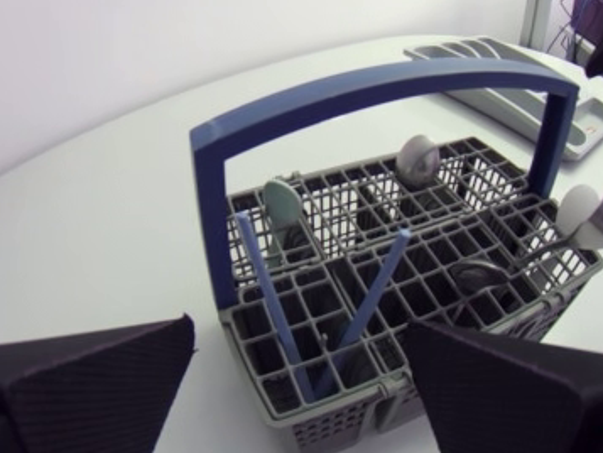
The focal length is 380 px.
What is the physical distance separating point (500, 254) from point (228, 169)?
34.6 centimetres

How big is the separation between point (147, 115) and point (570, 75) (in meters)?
0.96

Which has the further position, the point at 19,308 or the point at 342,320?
the point at 19,308

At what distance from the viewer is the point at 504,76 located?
14.6 centimetres

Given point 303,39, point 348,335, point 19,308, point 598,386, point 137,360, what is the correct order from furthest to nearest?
point 303,39 → point 19,308 → point 348,335 → point 137,360 → point 598,386

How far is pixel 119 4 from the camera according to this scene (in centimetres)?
50.1

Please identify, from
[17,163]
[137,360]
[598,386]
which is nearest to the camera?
[598,386]

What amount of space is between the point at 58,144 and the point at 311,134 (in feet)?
1.47

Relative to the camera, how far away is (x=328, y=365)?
16.5 centimetres

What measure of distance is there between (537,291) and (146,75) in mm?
665

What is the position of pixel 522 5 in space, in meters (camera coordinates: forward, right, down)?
(1.122, 0.855, -0.857)

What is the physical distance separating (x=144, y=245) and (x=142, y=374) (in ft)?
1.09

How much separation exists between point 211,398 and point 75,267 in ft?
0.72

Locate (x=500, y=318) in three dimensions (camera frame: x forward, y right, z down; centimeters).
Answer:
(17.2, 10.1, 4.7)

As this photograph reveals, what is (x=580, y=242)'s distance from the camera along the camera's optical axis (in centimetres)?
18.6

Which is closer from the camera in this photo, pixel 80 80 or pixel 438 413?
pixel 438 413

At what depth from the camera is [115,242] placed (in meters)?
0.39

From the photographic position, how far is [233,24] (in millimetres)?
648

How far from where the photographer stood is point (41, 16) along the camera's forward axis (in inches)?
16.88

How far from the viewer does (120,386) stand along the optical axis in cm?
6.5

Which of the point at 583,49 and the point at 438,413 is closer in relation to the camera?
the point at 438,413

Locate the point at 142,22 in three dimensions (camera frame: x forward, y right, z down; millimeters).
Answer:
(546, -271, -346)

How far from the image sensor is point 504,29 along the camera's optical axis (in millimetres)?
1133
